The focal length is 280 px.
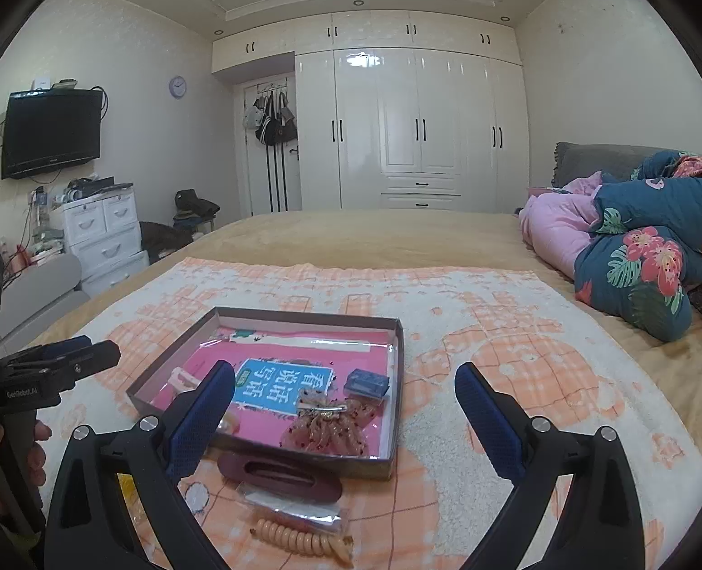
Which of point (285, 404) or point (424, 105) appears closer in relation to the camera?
point (285, 404)

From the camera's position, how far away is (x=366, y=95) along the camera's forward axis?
221.2 cm

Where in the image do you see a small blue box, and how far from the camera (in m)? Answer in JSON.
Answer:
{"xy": [366, 382], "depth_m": 0.279}

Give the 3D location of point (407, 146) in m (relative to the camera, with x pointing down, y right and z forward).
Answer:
(-1.308, 0.536, 2.374)

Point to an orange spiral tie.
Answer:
(302,539)

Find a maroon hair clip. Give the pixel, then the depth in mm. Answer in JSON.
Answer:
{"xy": [279, 475], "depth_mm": 186}

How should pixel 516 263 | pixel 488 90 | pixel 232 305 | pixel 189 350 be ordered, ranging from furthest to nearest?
pixel 488 90 > pixel 516 263 > pixel 232 305 > pixel 189 350

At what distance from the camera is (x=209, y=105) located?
2.288 meters

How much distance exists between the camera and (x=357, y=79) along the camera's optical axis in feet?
7.059

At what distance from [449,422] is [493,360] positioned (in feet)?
0.423

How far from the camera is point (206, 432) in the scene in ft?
0.245

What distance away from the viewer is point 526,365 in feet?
1.023

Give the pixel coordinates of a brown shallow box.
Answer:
(395, 380)

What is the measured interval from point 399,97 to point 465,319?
2.558 m

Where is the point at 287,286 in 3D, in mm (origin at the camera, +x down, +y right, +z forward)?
(4, -133, 580)

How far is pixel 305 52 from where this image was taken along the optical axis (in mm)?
2056

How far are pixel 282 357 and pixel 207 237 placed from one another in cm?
101.3

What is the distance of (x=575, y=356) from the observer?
12.09 inches

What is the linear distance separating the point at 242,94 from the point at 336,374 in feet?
12.172

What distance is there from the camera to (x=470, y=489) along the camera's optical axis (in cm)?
17.0

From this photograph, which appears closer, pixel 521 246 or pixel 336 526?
pixel 336 526

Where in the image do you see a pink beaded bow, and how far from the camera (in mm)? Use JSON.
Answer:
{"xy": [331, 426], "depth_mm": 229}
